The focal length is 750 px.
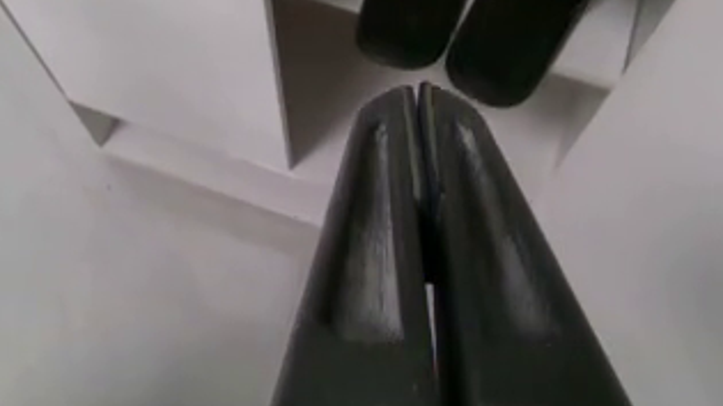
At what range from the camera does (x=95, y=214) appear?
39.81 inches

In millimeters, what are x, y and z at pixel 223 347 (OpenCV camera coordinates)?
(-173, 180, 968)

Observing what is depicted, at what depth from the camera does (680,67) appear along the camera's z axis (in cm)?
47.0

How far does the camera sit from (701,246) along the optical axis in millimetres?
518

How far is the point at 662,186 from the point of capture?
0.536 metres

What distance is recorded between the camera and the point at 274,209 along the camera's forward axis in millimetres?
1000

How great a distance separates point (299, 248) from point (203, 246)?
0.415 feet

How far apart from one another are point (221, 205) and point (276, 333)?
0.186m

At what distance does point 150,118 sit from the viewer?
2.796 ft

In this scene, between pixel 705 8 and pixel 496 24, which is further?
pixel 496 24

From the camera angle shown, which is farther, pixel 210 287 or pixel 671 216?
pixel 210 287

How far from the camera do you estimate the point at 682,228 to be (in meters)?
0.530

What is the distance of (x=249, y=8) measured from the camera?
585 millimetres

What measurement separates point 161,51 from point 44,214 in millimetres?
421

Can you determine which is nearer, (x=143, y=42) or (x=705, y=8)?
(x=705, y=8)

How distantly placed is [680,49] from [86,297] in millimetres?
787

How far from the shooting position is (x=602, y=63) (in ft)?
2.120

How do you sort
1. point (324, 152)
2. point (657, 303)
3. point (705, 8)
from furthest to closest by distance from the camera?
point (324, 152), point (657, 303), point (705, 8)

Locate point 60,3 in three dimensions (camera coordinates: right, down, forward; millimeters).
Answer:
(-272, -181, 673)

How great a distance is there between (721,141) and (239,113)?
1.523ft

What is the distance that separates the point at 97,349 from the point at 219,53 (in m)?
0.479

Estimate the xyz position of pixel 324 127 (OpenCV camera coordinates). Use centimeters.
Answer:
(-4.3, -9.0, 88.5)

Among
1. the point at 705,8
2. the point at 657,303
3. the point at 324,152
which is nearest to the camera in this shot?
the point at 705,8
